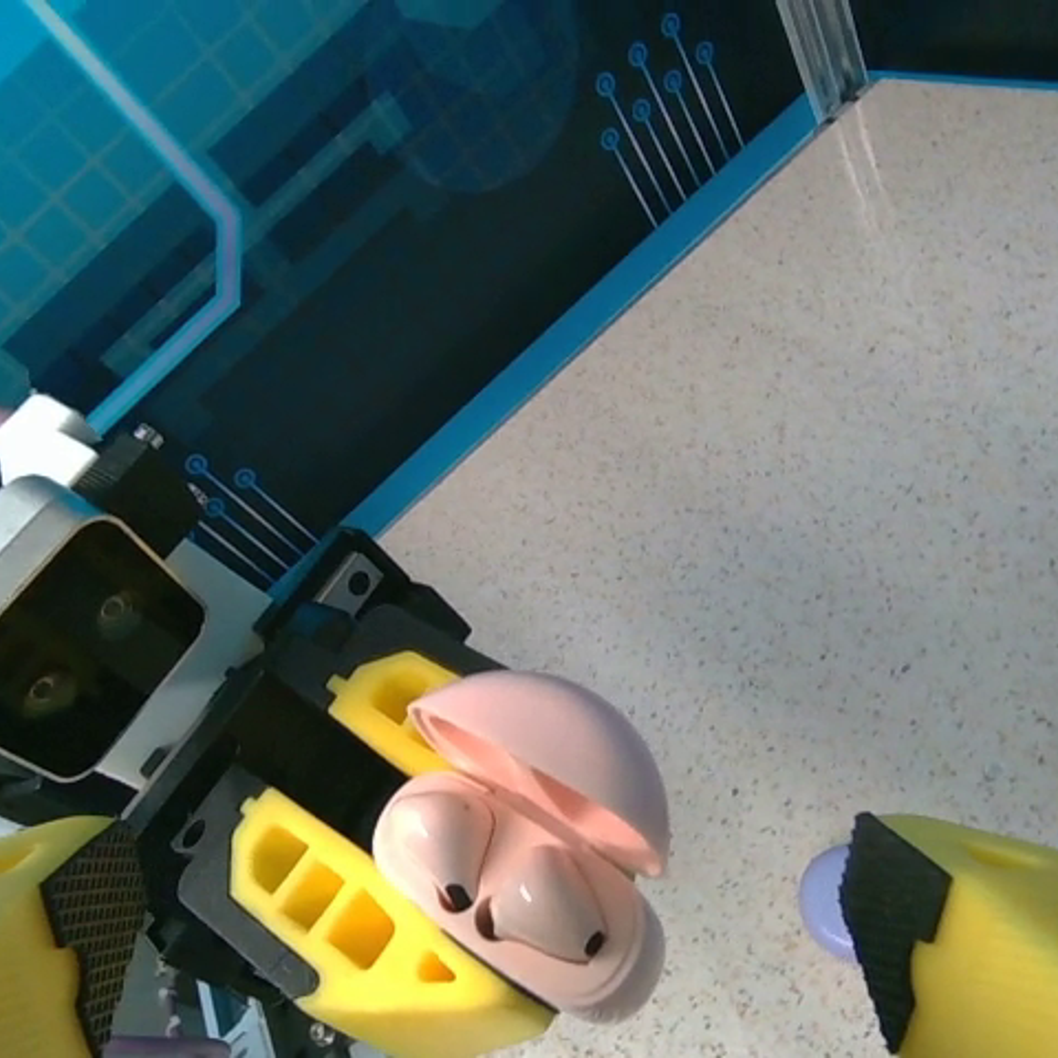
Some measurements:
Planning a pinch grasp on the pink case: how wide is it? 4.1 cm
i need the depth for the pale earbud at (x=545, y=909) 12.3 cm
